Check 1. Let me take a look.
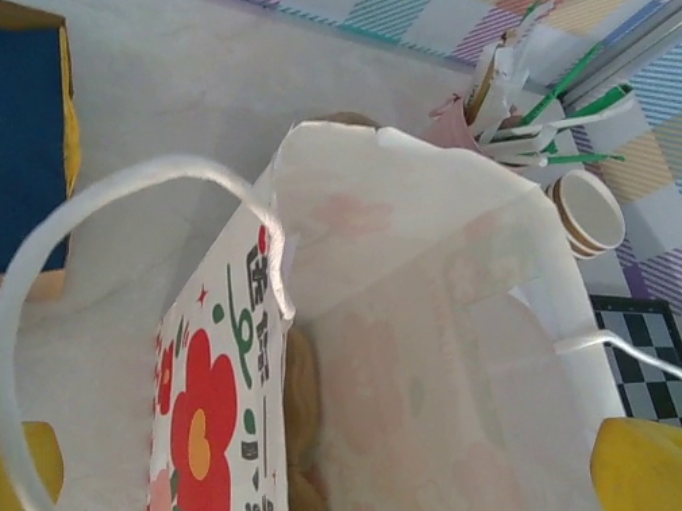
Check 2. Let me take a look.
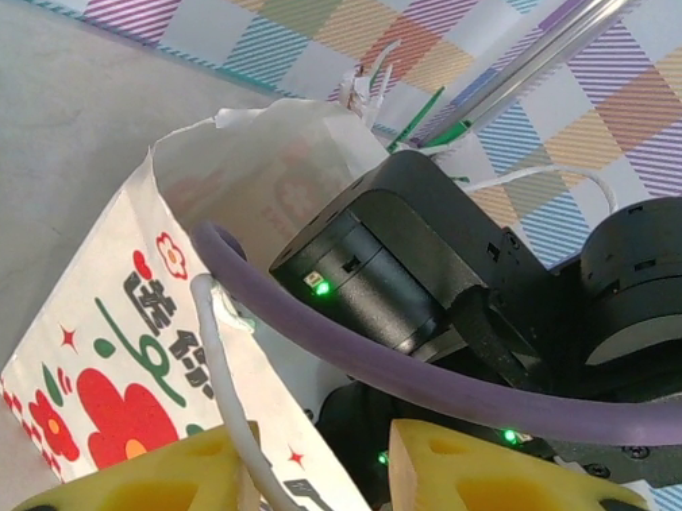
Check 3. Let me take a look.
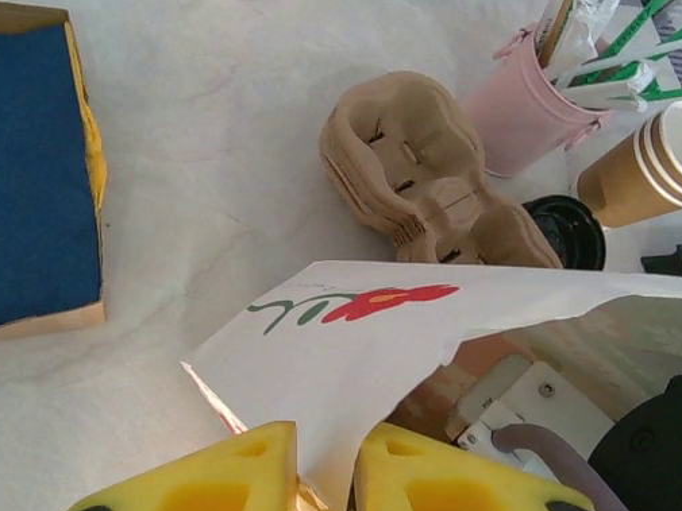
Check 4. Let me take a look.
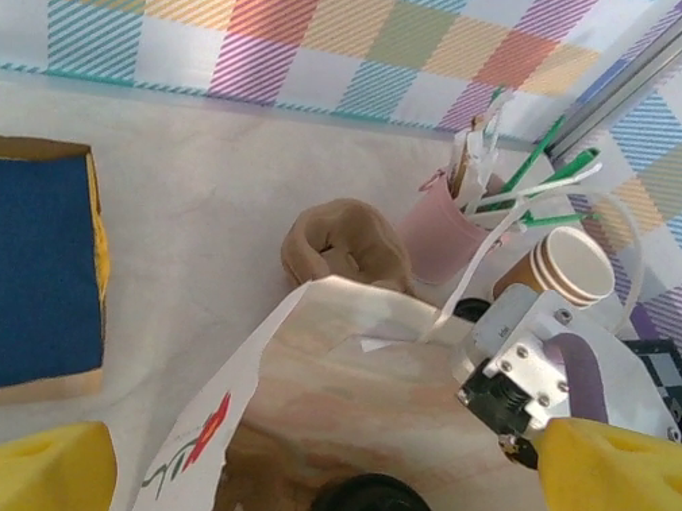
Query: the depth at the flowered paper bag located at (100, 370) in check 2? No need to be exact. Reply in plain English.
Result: It's about 23 cm away.
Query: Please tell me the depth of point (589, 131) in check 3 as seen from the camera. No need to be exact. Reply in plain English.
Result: Estimated at 44 cm.
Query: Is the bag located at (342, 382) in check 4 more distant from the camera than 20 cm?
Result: yes
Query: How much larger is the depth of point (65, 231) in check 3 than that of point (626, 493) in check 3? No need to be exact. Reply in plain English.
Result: Close to 19 cm.
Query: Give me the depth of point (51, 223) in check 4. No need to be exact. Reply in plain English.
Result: 42 cm from the camera.
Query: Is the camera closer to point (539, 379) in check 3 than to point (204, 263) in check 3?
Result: yes
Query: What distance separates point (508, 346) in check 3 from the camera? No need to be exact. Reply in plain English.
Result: Estimated at 22 cm.
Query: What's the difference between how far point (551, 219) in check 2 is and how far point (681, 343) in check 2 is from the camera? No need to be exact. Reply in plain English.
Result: Close to 67 cm.
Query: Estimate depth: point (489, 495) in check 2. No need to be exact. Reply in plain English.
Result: Roughly 7 cm.
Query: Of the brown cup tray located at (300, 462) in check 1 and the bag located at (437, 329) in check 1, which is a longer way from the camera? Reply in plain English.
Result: The brown cup tray is the more distant one.
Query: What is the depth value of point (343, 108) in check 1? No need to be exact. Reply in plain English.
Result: I'd estimate 58 cm.
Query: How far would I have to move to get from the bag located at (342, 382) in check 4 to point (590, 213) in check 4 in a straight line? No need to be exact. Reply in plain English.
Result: Estimated: 69 cm.
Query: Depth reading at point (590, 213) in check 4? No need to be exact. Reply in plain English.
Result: Roughly 86 cm.
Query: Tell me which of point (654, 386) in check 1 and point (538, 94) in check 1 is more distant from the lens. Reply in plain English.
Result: Farther: point (538, 94) in check 1
